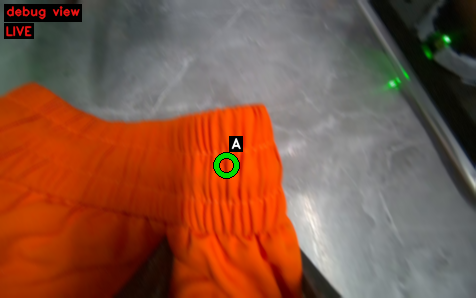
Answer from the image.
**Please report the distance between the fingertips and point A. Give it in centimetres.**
Around 4.3 cm

